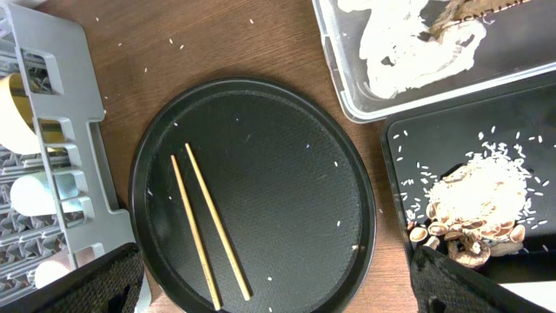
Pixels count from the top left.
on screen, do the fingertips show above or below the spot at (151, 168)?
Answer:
below
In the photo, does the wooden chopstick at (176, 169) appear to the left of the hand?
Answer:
yes
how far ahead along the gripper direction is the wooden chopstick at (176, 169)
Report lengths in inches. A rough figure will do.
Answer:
12
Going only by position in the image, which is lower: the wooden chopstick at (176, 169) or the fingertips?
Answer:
the fingertips
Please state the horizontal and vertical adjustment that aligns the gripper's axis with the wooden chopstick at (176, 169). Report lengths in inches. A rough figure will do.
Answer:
left: 6, down: 5
